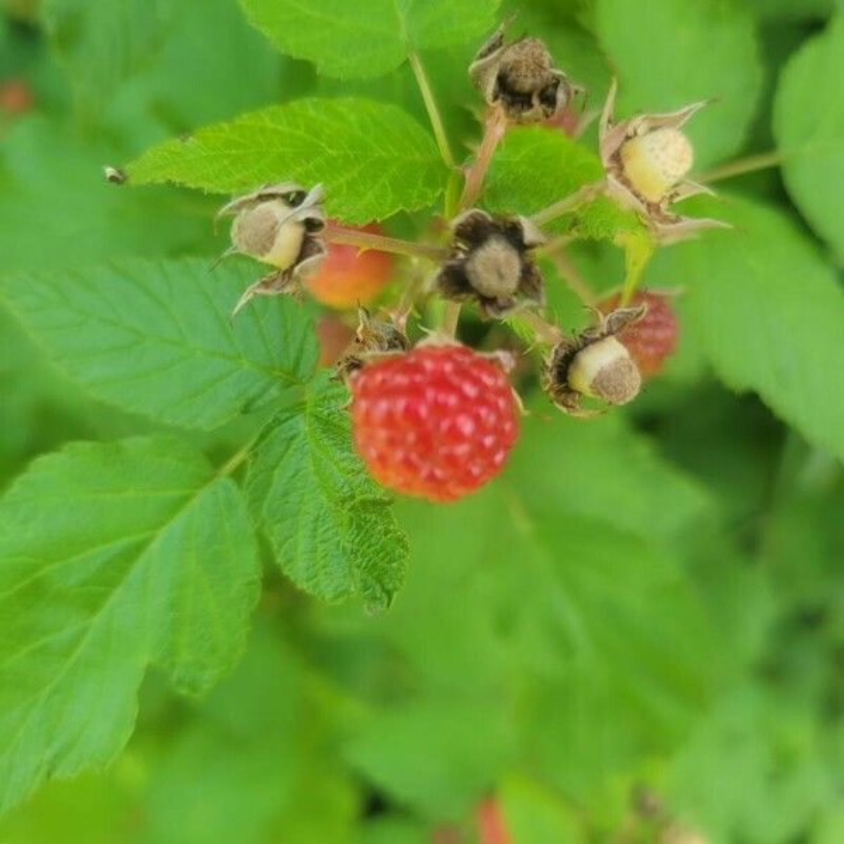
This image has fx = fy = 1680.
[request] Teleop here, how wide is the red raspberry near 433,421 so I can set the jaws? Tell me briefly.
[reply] 0.014 m or so.
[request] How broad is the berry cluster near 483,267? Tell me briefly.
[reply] The berry cluster near 483,267: about 0.038 m.
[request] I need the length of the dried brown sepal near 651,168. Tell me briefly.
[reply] Maybe 0.015 m.
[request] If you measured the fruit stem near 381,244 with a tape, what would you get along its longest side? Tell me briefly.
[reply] close to 0.011 m
